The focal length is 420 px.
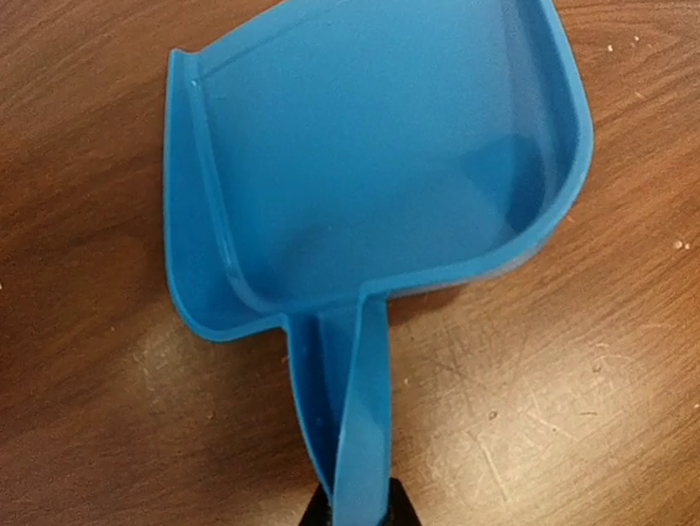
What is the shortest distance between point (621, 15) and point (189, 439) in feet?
0.848

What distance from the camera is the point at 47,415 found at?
0.410ft

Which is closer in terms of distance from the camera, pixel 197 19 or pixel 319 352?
pixel 319 352

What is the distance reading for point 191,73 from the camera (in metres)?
0.142

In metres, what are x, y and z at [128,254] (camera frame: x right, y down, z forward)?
(-0.078, -0.004, 0.133)

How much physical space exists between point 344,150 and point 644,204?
0.119m

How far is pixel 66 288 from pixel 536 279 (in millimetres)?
170

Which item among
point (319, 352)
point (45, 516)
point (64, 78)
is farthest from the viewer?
point (64, 78)

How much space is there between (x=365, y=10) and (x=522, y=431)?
0.508 feet

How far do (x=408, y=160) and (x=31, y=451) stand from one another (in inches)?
7.12

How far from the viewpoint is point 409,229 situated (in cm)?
11.3

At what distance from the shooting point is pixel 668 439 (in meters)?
0.124

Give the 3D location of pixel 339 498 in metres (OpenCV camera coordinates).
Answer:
(-0.002, 0.043, 0.068)

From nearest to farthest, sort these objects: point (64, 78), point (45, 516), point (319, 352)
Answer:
point (319, 352)
point (45, 516)
point (64, 78)

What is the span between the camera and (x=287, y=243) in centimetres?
13.1

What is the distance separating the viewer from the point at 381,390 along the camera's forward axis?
0.080 m

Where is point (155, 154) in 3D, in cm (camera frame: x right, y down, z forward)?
(-7.1, -4.0, 13.7)

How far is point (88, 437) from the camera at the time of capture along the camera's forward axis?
124mm

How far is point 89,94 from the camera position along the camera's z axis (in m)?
0.141

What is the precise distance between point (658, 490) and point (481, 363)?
105 millimetres

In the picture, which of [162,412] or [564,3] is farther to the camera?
[564,3]

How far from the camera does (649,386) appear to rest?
0.127m
